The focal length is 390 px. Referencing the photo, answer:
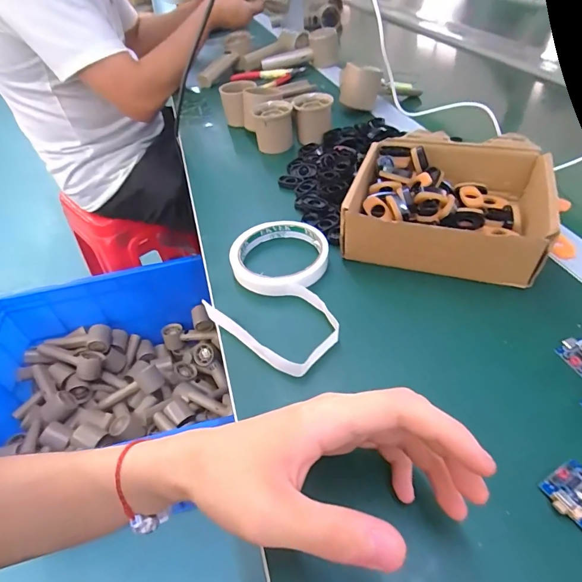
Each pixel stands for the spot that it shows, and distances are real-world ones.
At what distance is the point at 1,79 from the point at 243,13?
482 millimetres

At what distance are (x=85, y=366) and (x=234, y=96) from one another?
28.79 inches

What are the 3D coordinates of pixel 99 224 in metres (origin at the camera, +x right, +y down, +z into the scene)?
(-0.466, -0.163, 0.956)

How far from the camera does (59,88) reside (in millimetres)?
740

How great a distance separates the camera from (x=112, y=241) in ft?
3.223

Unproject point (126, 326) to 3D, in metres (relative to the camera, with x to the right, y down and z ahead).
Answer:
(-0.446, 0.096, 1.062)

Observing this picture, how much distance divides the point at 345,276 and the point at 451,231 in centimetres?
10.0

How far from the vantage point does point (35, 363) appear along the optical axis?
3.086 feet

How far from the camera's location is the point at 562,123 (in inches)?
58.32

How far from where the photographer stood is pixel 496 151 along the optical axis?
390mm

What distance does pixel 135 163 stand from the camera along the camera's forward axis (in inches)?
34.35

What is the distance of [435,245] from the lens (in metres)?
0.326

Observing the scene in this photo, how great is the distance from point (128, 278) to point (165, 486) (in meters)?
0.847

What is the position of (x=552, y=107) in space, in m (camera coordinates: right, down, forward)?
(0.963, -0.678, 1.450)

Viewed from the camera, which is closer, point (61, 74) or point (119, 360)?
point (61, 74)

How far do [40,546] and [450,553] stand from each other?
0.253 m

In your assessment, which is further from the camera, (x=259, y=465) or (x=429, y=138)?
(x=429, y=138)

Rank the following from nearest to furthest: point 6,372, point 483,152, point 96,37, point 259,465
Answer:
1. point 259,465
2. point 483,152
3. point 96,37
4. point 6,372

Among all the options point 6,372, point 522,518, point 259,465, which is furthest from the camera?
point 6,372

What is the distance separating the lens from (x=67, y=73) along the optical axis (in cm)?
67.3

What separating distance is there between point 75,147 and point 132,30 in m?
0.366

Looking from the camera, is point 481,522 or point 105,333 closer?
point 481,522

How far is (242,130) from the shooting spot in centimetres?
61.6
